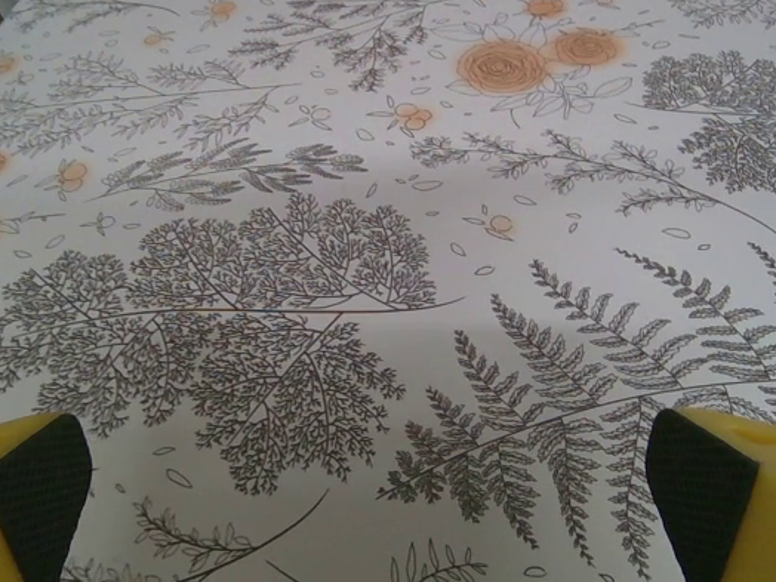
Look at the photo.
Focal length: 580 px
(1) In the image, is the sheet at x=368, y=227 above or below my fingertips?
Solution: Above.
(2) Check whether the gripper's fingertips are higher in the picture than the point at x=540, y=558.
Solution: Yes.
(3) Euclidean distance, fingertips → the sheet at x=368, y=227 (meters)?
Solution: About 0.123 metres.
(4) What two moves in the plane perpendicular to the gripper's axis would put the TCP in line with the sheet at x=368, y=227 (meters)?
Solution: Right 0.003 metres, down 0.020 metres.
